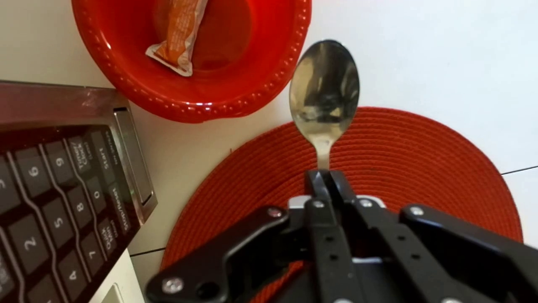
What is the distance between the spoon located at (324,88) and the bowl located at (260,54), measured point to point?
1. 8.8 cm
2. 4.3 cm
1.

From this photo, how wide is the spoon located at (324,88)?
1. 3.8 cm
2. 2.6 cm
1.

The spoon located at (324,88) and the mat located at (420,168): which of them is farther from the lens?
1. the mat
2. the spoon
1.

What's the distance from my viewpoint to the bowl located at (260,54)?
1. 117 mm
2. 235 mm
2.

